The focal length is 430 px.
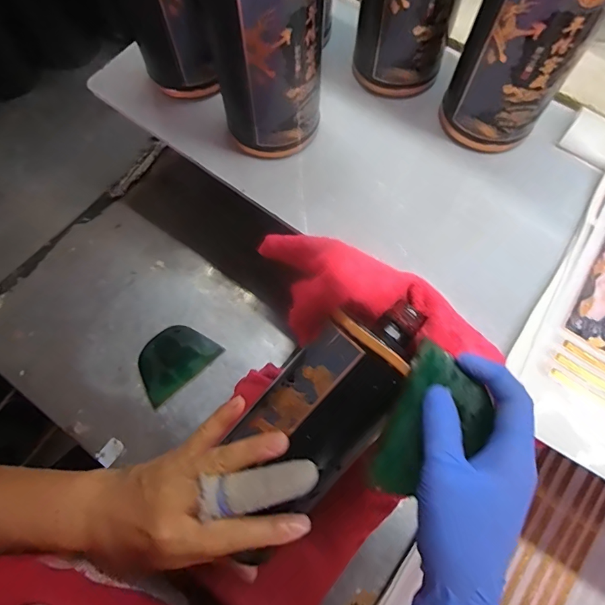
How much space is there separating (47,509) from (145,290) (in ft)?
0.736

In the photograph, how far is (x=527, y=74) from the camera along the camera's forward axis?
0.971 ft

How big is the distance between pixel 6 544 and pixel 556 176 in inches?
19.55

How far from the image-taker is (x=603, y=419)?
292mm

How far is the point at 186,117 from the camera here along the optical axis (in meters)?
0.392

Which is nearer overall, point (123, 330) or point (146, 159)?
point (123, 330)

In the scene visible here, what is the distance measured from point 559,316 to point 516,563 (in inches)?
8.68

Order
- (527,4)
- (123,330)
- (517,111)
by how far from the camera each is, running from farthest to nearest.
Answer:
(123,330) → (517,111) → (527,4)

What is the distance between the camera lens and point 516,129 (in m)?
0.352

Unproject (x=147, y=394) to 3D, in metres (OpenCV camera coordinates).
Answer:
(-0.148, 0.088, 0.411)

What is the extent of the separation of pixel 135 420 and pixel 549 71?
43.4 cm

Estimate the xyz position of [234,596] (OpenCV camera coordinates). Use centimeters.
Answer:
(-4.9, 21.4, 31.4)

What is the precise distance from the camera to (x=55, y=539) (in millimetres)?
287

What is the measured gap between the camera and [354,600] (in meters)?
0.362

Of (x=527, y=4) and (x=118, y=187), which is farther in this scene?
(x=118, y=187)

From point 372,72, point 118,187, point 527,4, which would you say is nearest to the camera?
point 527,4

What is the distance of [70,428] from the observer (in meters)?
0.404

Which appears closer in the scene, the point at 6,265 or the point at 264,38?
the point at 264,38

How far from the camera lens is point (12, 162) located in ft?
1.681

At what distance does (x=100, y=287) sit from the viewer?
0.458 m

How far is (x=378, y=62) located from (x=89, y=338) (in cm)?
37.3

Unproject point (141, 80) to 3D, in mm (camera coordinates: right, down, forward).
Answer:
(-150, -208, 403)

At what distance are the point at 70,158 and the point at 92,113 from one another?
0.213 feet
